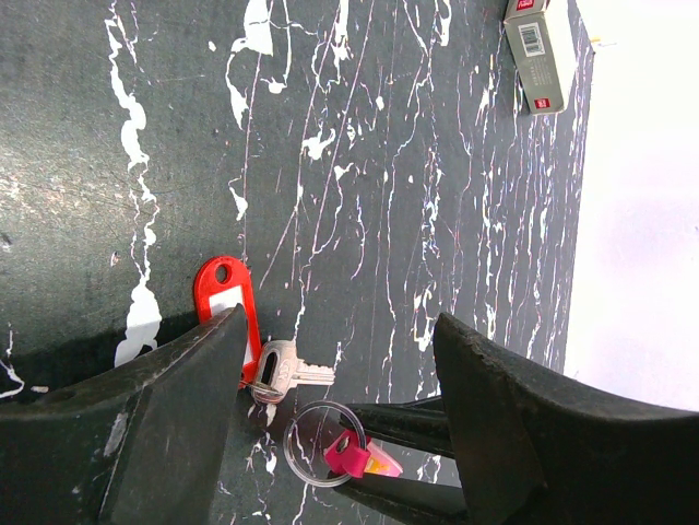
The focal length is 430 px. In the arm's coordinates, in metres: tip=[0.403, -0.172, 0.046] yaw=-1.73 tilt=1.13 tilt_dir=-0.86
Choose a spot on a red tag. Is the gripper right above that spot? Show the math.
Red tag: at (222, 283)
Going straight down, the gripper lands at: (273, 308)
Gap right in the image ≈ -0.024 m
Gap up in the image ≈ 0.012 m
Image right, in the arm's axes = (cos(yaw), sin(yaw)) = (cos(-1.73), sin(-1.73)) = (-0.159, -0.987)
Image up, in the arm's axes = (-sin(yaw), cos(yaw)) = (0.987, -0.159)
Move = gap right · image right + gap up · image up = -0.024 · (-0.159, -0.987) + 0.012 · (0.987, -0.159) = (0.016, 0.022) m
Target = tip + move = (0.403, -0.172) + (0.016, 0.022) = (0.419, -0.150) m
Distance to move = √(0.016² + 0.022²) = 0.027 m
Lined up (within 0.02 m)? 0.027 ≥ 0.02, so no
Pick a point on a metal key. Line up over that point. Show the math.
Metal key: at (282, 371)
Going straight down, the gripper lands at: (273, 308)
Gap right in the image ≈ -0.006 m (as if seen from straight overhead; perspective puts the point's pixel right of the landing spot)
Gap up in the image ≈ -0.021 m
Image right, in the arm's axes = (cos(yaw), sin(yaw)) = (cos(-1.73), sin(-1.73)) = (-0.159, -0.987)
Image up, in the arm's axes = (-sin(yaw), cos(yaw)) = (0.987, -0.159)
Move = gap right · image right + gap up · image up = -0.006 · (-0.159, -0.987) + (-0.021) · (0.987, -0.159) = (-0.020, 0.009) m
Target = tip + move = (0.403, -0.172) + (-0.020, 0.009) = (0.383, -0.163) m
Distance to move = √((-0.020)² + 0.009²) = 0.022 m
Lined up before the move (within 0.02 m)? 0.022 ≥ 0.02, so no
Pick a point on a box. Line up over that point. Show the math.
Box: at (537, 24)
Going straight down, the gripper lands at: (273, 308)
Gap right in the image ≈ 0.256 m
Gap up in the image ≈ 0.187 m
Image right, in the arm's axes = (cos(yaw), sin(yaw)) = (cos(-1.73), sin(-1.73)) = (-0.159, -0.987)
Image up, in the arm's axes = (-sin(yaw), cos(yaw)) = (0.987, -0.159)
Move = gap right · image right + gap up · image up = 0.256 · (-0.159, -0.987) + 0.187 · (0.987, -0.159) = (0.144, -0.282) m
Target = tip + move = (0.403, -0.172) + (0.144, -0.282) = (0.547, -0.454) m
Distance to move = √(0.144² + (-0.282)²) = 0.317 m
Lined up before the move (within 0.02 m)? 0.317 ≥ 0.02, so no
